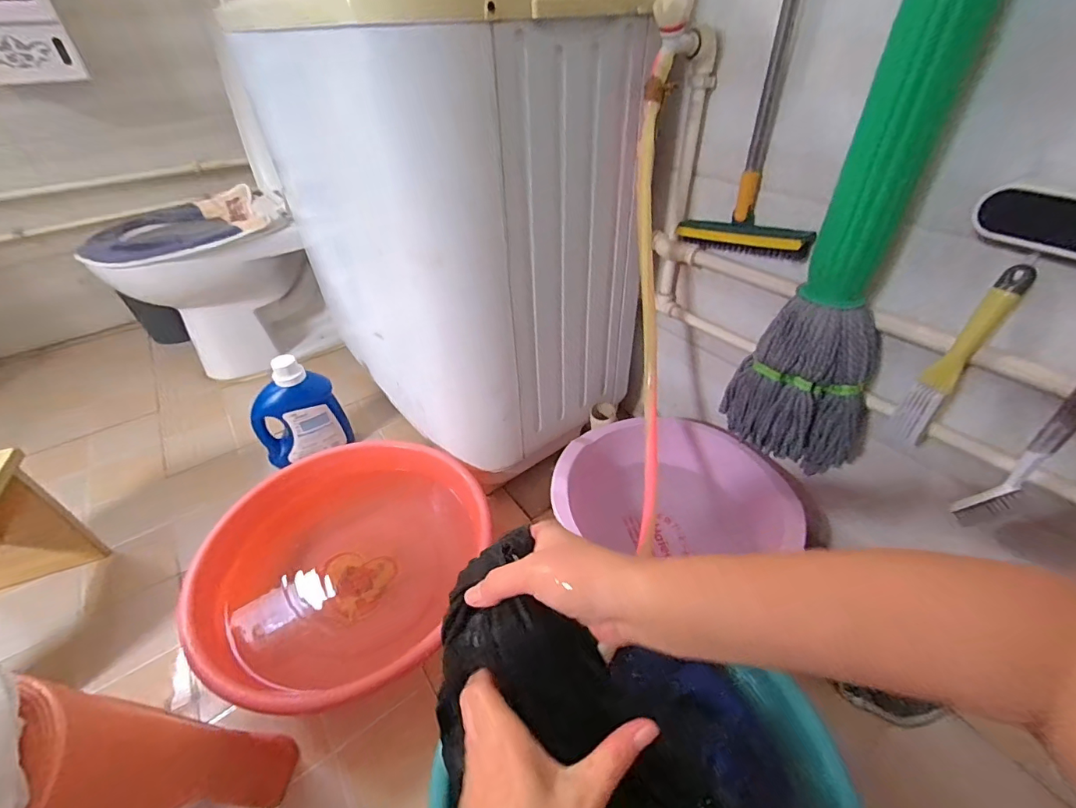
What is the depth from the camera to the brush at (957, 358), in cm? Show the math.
Edges: (1024, 263), (897, 444)
Physical span across the line of sight ≈ 26.2 cm
Apparent span = sqrt((1024 - 897)^2 + (444 - 263)^2) = 221 px
Focal length ≈ 460 px
Distance from the camera = focal length * physical span / apparent span = 460 * 26.2 / 221 = 54.5 cm
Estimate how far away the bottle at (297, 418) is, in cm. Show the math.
Edges: (271, 359), (316, 453)
Physical span across the line of sight ≈ 22.9 cm
Apparent span = sqrt((316 - 271)^2 + (453 - 359)^2) = 104 px
Distance from the camera = focal length * physical span / apparent span = 460 * 22.9 / 104 = 101.3 cm
